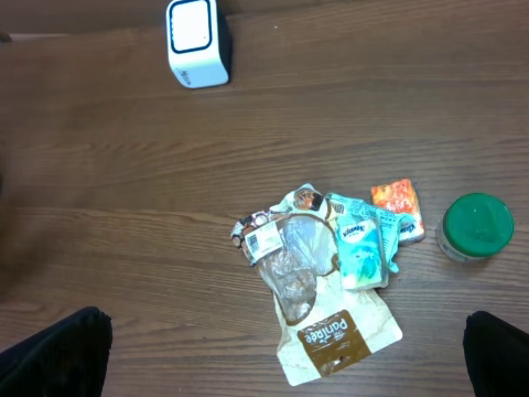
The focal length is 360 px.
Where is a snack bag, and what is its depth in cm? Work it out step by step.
Pixel: (335, 320)
Edges: (268, 209), (349, 364)
Size in pixels = √((349 − 268)² + (364 − 209)²) = 175 px
Real size ≈ 21.7 cm
Depth = focal length × real size ÷ size in pixels = 360 × 21.7 ÷ 175 = 44.6 cm
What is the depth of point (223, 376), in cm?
46.9
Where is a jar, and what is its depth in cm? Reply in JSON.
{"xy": [475, 231], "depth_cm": 36.6}
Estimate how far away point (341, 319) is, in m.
0.419
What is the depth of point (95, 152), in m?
0.639
